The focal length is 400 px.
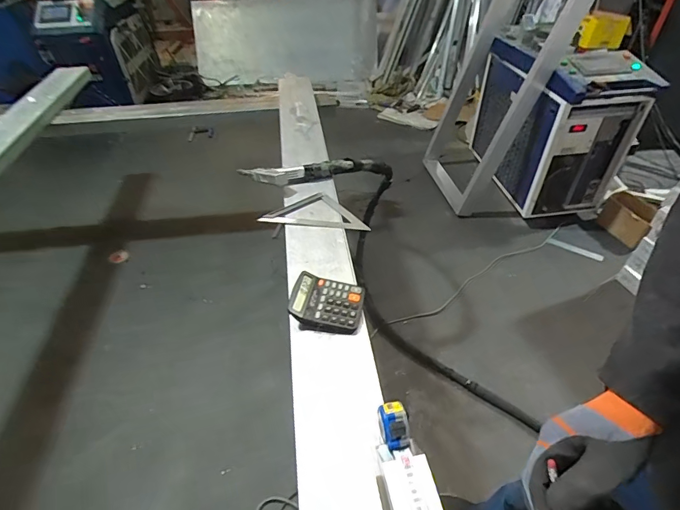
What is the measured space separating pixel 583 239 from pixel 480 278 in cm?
56.1

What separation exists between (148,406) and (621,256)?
2005 millimetres

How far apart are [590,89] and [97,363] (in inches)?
82.05

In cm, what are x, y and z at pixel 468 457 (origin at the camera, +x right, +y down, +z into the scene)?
(37.7, 59.6, 116.3)

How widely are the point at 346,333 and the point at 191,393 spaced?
90.0cm

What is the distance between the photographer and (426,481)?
1.724ft

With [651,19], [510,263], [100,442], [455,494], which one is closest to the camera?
[455,494]

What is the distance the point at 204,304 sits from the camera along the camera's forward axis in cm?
168.5

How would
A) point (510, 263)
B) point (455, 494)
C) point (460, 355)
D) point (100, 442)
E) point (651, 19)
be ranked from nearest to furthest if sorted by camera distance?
point (455, 494) < point (100, 442) < point (460, 355) < point (510, 263) < point (651, 19)

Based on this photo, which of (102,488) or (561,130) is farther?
(561,130)

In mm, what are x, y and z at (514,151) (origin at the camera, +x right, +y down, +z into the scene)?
(838, -499, 1900)

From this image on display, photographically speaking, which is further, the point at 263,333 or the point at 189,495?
the point at 263,333

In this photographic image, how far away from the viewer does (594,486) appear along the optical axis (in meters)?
0.346

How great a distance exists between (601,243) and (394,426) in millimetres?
1703

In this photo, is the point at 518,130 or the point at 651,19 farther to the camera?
the point at 651,19

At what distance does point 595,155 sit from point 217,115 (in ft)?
5.685

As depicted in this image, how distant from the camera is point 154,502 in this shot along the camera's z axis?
3.619ft

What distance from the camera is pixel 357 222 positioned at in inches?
39.10

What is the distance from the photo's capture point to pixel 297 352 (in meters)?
0.761

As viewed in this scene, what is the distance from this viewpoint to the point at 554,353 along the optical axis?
1.404 metres

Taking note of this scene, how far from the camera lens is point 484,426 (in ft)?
4.022

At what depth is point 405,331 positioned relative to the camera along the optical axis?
1522 mm

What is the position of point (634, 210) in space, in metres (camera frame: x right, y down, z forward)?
(1.366, -0.207, 1.840)
